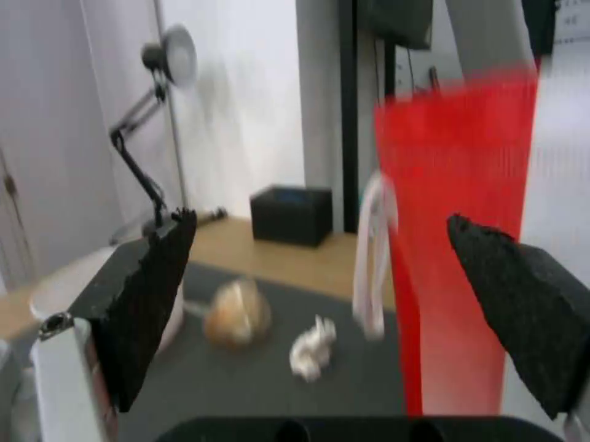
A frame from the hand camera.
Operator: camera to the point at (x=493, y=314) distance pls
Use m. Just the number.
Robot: 0.096
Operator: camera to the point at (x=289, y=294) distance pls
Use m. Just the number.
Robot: 0.606
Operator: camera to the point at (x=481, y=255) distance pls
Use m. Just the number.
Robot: 0.101
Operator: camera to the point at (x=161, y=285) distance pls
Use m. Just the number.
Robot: 0.096
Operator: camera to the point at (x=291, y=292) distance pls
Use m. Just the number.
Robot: 0.610
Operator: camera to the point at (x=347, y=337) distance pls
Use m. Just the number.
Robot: 0.489
